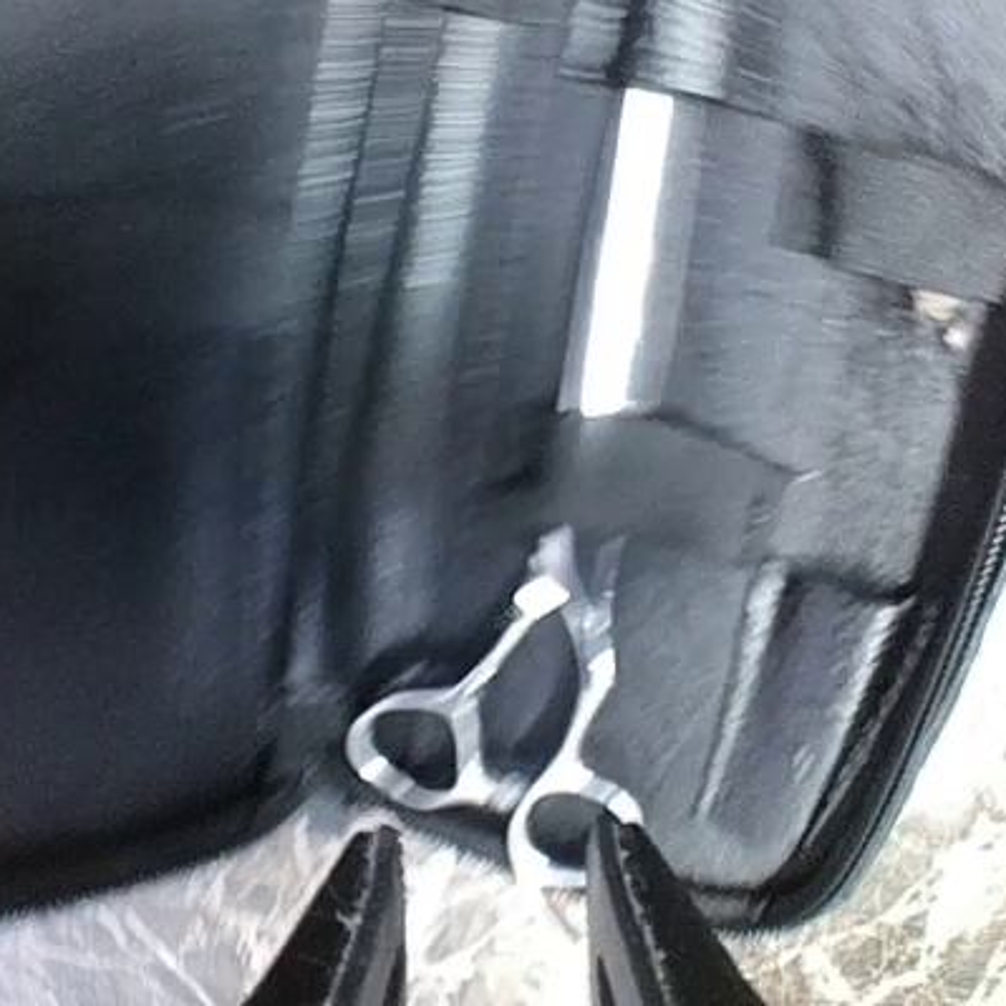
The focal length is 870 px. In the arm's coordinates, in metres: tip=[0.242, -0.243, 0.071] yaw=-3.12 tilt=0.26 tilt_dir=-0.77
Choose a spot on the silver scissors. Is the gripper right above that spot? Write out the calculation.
Silver scissors: at (553, 591)
Spot straight below the gripper: (550, 658)
Gap right in the image ~ 0.000 m
Gap up in the image ~ 0.013 m
Image right, in the arm's axes = (cos(yaw), sin(yaw)) = (cos(-3.12), sin(-3.12)) = (-1.000, -0.022)
Image up, in the arm's axes = (-sin(yaw), cos(yaw)) = (0.022, -1.000)
Move = gap right * image right + gap up * image up = 0.000 * (-1.000, -0.022) + 0.013 * (0.022, -1.000) = (0.000, -0.013) m
Goal = tip + move = (0.242, -0.243) + (0.000, -0.013) = (0.242, -0.256) m
Length of the move = sqrt(0.000**2 + (-0.013)**2) = 0.013 m
Lined up (within 0.02 m)? 0.013 < 0.02, so yes
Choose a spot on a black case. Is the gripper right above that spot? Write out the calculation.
Black case: at (155, 142)
Spot straight below the gripper: (550, 658)
Gap right in the image ~ -0.047 m
Gap up in the image ~ 0.084 m
Image right, in the arm's axes = (cos(yaw), sin(yaw)) = (cos(-3.12), sin(-3.12)) = (-1.000, -0.022)
Image up, in the arm's axes = (-sin(yaw), cos(yaw)) = (0.022, -1.000)
Move = gap right * image right + gap up * image up = -0.047 * (-1.000, -0.022) + 0.084 * (0.022, -1.000) = (0.049, -0.083) m
Goal = tip + move = (0.242, -0.243) + (0.049, -0.083) = (0.291, -0.326) m
Length of the move = sqrt(0.049**2 + (-0.083)**2) = 0.096 m
Lined up (within 0.02 m)? 0.096 >= 0.02, so no
